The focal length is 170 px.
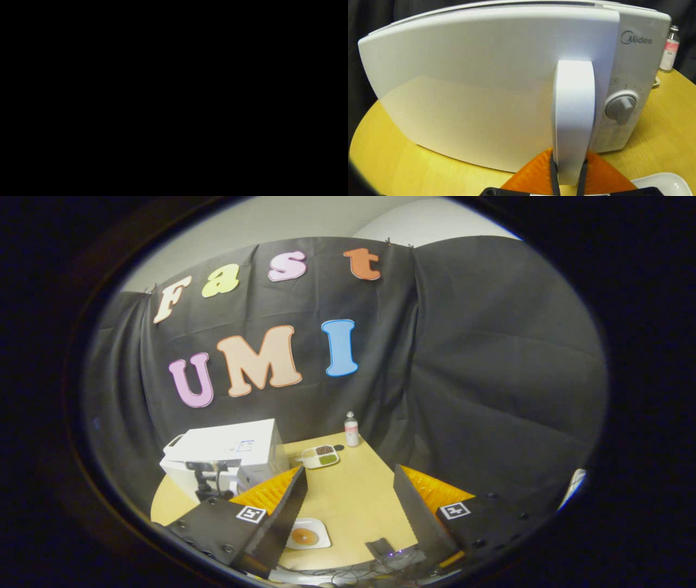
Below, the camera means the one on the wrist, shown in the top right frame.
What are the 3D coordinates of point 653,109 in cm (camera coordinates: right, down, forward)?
(29.1, 4.2, 29.0)

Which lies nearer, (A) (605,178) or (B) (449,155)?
(A) (605,178)

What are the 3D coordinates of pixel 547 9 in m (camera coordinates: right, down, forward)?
(0.012, -0.059, 0.085)

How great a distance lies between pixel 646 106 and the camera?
0.998ft

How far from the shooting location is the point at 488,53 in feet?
0.36

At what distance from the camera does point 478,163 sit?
23.4 centimetres

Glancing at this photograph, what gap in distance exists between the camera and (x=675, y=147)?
19.9 cm

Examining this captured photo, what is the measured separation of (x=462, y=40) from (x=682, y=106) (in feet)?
1.55

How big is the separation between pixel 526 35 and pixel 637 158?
272 millimetres

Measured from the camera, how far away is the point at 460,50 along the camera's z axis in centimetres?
11.4

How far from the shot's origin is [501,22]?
0.10 meters

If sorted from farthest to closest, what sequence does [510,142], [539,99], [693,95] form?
[693,95] → [510,142] → [539,99]

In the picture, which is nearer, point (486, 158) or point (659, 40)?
point (659, 40)

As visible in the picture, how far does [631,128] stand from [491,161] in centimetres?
20.1

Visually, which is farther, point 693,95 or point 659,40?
point 693,95

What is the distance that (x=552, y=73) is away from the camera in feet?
0.36

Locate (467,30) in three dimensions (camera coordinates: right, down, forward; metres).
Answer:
(-0.041, -0.050, 0.103)

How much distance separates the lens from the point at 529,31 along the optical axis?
0.09 m

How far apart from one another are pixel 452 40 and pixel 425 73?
52 millimetres

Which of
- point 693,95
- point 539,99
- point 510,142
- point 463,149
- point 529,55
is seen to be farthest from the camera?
point 693,95

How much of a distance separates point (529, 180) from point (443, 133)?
5.74 inches

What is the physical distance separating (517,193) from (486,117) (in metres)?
0.09

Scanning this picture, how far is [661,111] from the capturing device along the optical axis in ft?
0.92
